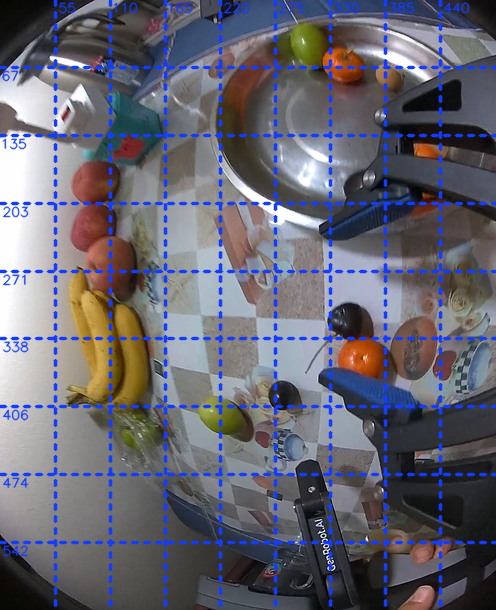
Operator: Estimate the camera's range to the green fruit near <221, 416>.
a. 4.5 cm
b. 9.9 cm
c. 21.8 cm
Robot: c. 21.8 cm
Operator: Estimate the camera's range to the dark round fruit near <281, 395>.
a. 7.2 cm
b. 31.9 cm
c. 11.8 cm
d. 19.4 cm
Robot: d. 19.4 cm
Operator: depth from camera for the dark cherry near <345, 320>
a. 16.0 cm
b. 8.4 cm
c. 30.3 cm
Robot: a. 16.0 cm
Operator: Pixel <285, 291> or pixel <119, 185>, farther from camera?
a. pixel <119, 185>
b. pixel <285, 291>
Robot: a. pixel <119, 185>
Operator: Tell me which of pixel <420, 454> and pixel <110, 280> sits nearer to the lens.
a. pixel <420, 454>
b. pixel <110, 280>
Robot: a. pixel <420, 454>
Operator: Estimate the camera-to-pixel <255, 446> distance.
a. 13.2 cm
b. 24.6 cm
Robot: b. 24.6 cm
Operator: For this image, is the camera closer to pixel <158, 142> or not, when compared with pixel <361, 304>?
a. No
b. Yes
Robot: a. No
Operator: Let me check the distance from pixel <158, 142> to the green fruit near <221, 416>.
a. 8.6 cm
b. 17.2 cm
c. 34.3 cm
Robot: c. 34.3 cm
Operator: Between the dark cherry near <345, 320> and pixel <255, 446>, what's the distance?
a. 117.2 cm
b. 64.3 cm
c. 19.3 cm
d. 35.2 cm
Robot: c. 19.3 cm
